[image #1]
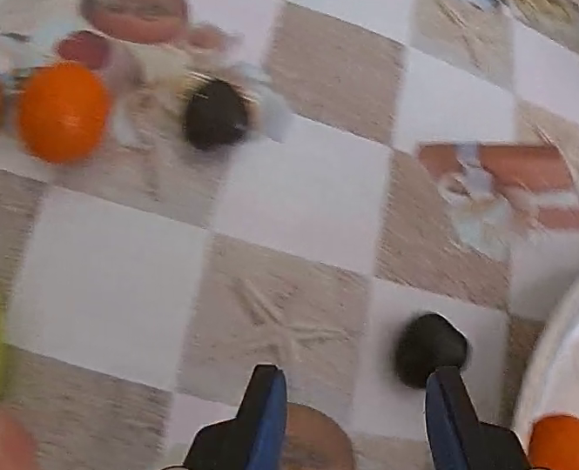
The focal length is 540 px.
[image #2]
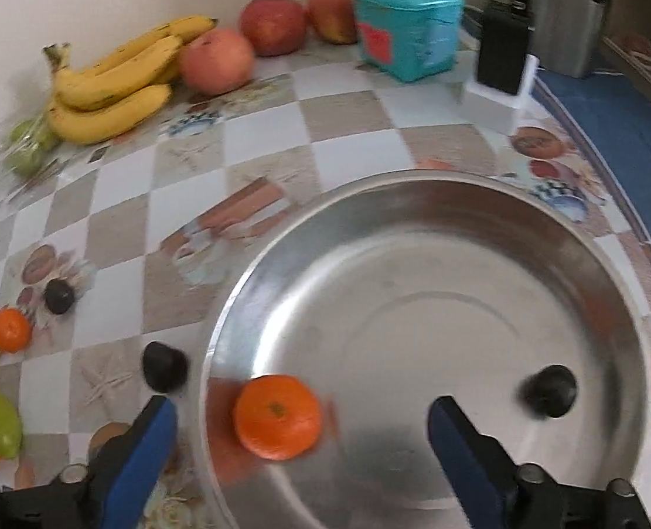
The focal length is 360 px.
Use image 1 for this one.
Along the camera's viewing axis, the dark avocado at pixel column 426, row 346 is 190 mm out.
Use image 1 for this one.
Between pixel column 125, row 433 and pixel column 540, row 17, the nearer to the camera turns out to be pixel column 125, row 433.
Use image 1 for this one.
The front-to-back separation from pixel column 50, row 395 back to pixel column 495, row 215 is 71 mm.
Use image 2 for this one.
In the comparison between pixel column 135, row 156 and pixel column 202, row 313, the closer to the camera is pixel column 202, row 313.
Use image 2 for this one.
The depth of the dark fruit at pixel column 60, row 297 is 214 mm.
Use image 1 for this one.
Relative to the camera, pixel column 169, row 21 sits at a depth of 229 mm.
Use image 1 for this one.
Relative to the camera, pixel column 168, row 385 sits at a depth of 181 mm.
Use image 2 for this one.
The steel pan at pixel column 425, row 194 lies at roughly 198 mm from the camera.
